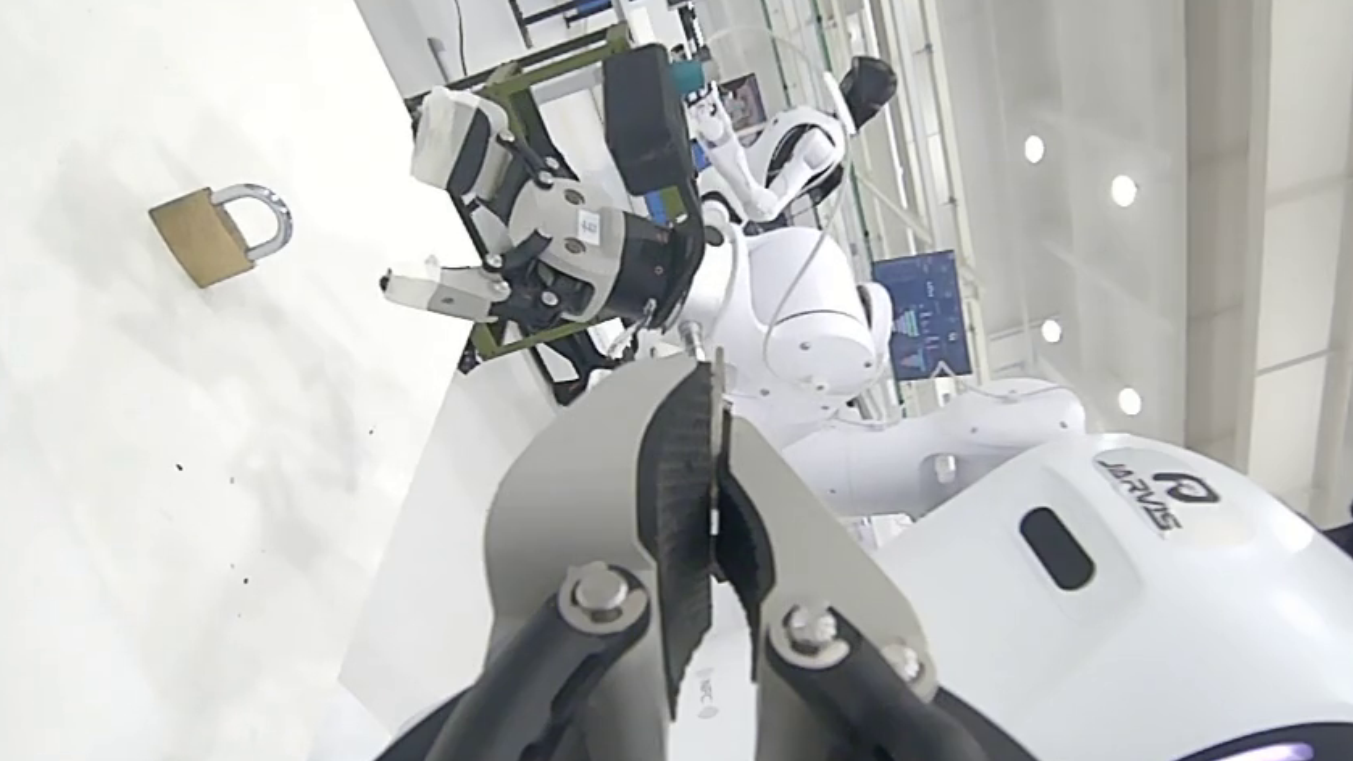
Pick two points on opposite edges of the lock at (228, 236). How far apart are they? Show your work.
Actual size ≈ 4.3 cm
Edges: (209, 189), (243, 273)
Size in pixels = sqrt((243 - 209)^2 + (273 - 189)^2) = 91 px
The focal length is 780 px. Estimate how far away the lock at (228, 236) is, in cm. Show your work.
Distance = focal length * actual size / size in pixels = 780 * 4.3 / 91 = 36.9 cm
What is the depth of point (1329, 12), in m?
3.298
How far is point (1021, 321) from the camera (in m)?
6.057
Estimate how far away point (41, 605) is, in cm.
26.4
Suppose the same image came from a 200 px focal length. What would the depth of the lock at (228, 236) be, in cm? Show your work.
Distance = focal length * actual size / size in pixels = 200 * 4.3 / 91 = 9.5 cm
